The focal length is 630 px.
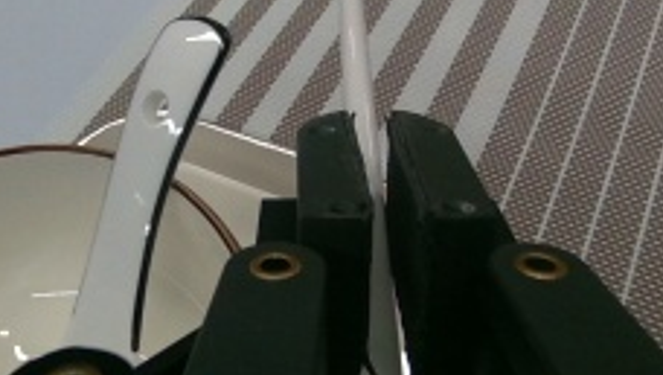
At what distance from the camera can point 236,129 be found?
0.729 ft

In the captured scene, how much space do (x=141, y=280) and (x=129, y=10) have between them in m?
0.172

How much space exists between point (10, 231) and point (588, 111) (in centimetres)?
17.4

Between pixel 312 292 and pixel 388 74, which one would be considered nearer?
pixel 312 292

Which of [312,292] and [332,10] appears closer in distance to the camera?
[312,292]

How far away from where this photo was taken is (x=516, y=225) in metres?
0.190

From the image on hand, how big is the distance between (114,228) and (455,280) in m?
0.079

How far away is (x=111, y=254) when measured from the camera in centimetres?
13.0

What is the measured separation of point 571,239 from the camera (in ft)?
0.611

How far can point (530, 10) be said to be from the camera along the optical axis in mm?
234

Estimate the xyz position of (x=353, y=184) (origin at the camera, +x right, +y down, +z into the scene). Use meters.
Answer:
(0.003, -0.001, 0.083)

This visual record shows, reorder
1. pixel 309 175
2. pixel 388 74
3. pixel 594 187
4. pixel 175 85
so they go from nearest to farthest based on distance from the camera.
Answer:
pixel 309 175 < pixel 175 85 < pixel 594 187 < pixel 388 74

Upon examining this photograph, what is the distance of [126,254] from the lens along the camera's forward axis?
0.422 ft

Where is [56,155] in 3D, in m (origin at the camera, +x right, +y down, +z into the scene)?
(-0.061, -0.007, 0.138)

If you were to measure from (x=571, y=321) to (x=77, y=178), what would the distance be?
111 millimetres

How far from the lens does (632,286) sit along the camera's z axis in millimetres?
177

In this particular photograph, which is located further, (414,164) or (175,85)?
(175,85)

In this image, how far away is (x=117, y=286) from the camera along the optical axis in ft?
0.429

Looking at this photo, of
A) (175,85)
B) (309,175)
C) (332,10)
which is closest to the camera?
(309,175)

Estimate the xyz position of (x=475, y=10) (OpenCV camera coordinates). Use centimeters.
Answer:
(5.5, -6.8, 23.7)

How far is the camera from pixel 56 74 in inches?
9.85

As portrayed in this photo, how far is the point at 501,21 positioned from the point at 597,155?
0.065 meters
